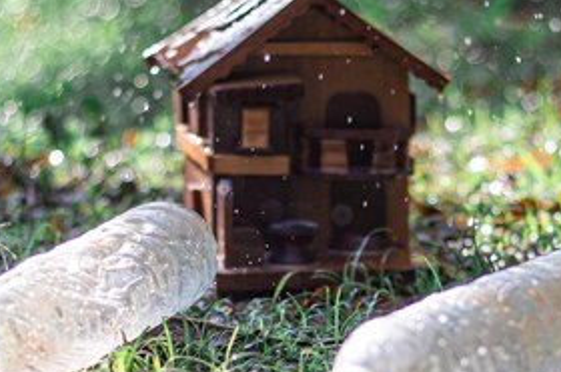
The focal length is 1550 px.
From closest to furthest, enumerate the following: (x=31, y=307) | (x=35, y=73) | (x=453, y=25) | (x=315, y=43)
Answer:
(x=31, y=307) < (x=315, y=43) < (x=35, y=73) < (x=453, y=25)

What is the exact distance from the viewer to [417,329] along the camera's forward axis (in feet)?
7.71

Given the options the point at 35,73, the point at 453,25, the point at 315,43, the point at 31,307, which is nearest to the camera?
the point at 31,307

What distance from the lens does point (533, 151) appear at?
4.87 metres

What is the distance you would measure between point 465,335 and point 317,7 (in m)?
1.09

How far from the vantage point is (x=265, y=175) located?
11.0 ft

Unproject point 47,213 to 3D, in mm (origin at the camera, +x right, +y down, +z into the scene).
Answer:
(-630, 73, 4192)

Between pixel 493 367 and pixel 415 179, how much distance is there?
2.13 meters

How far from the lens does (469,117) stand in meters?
5.33

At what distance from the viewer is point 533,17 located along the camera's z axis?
6611 mm

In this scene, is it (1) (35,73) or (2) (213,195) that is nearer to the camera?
(2) (213,195)

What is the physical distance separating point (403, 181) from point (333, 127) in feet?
0.69

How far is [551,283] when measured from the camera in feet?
8.61

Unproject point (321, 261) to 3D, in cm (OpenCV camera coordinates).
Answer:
(9, 17, 344)

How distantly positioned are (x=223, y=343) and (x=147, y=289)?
18 cm

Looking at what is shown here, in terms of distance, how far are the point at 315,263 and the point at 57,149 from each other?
157cm

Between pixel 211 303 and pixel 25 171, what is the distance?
4.48ft

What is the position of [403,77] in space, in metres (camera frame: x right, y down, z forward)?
(0.27, -0.24, 3.39)

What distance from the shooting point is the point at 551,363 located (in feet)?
8.32

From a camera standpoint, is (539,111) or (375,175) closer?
(375,175)

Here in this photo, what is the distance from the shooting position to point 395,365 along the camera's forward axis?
2.26 metres

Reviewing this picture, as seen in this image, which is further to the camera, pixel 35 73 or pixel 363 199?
pixel 35 73

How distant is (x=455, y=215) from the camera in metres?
4.15
